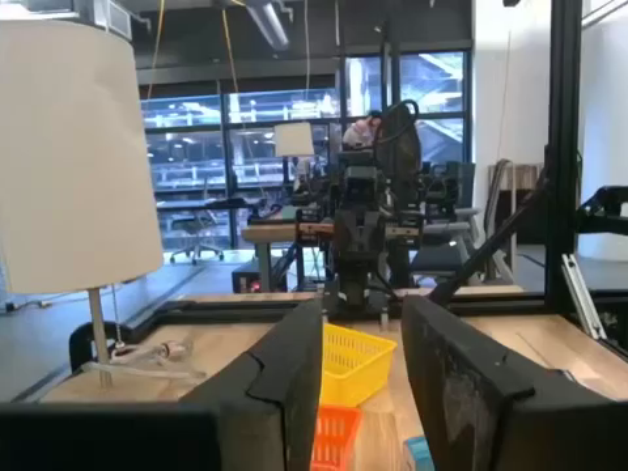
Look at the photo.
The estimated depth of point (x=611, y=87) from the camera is 3.612 m.
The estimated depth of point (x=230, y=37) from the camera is 4.417 m.
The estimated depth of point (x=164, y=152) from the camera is 4.596 m.
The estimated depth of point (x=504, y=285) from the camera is 0.865 m.
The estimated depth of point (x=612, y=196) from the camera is 0.725 m.
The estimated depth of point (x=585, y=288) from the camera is 0.676 m.
